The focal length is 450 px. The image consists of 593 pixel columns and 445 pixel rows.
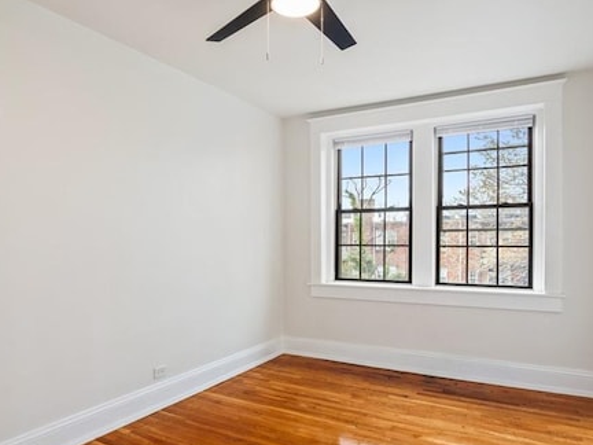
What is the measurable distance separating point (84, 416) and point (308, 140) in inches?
136

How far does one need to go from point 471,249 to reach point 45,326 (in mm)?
3687

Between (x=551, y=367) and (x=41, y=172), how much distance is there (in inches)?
165

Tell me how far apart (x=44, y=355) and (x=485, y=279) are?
12.3 feet

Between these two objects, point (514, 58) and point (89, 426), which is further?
point (514, 58)

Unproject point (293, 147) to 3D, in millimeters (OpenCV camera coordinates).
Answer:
(-47, -852, 5135)

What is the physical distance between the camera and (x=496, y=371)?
13.6 ft

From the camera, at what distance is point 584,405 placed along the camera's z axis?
359 centimetres

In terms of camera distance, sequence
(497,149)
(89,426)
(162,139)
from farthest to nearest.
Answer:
(497,149), (162,139), (89,426)

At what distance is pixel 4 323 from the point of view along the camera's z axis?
2.39 m

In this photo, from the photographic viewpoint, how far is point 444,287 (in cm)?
441

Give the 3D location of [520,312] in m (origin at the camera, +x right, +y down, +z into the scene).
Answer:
(1.95, 0.79, 4.06)

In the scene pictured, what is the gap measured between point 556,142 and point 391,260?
1.81m

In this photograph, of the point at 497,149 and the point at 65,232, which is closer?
the point at 65,232

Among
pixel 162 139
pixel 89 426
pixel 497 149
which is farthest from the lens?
pixel 497 149

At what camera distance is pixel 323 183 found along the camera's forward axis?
16.4 ft

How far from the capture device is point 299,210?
200 inches

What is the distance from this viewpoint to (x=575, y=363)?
12.7ft

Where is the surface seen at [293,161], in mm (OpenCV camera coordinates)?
(-47, -695, 5130)

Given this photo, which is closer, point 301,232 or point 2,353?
point 2,353

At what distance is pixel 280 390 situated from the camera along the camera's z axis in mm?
3826

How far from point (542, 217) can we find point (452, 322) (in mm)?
1218

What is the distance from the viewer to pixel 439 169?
15.1 ft
